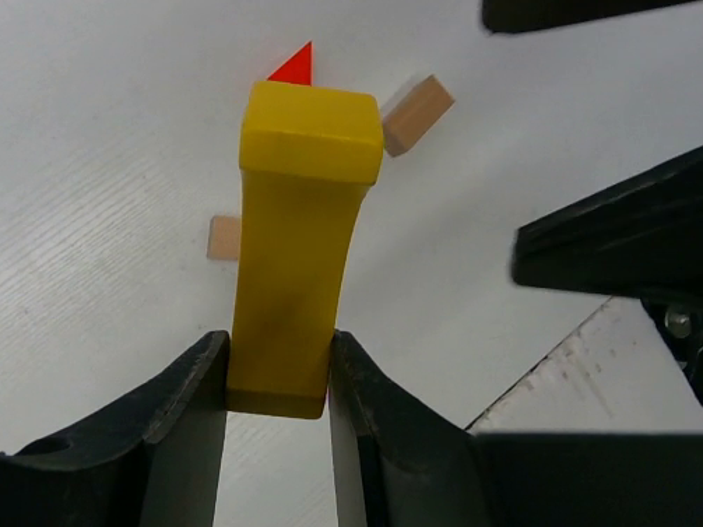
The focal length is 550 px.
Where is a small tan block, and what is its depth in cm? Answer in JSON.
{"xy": [426, 102], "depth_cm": 35.6}
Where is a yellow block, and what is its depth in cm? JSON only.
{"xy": [312, 139], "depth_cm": 9.2}
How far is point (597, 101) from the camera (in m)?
0.42
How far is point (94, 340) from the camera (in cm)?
32.8
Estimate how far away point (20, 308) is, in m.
0.32
